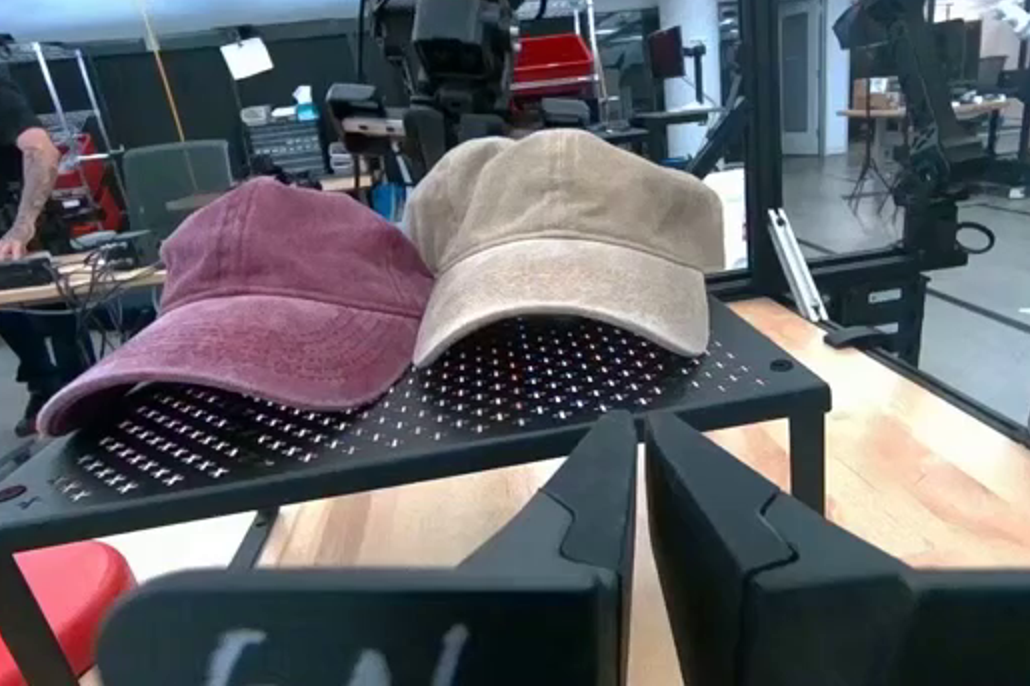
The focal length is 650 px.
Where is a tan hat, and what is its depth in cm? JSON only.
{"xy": [563, 229], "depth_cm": 31.3}
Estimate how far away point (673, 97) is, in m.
4.296
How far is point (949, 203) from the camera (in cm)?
83.5
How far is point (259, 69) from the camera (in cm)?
455.7
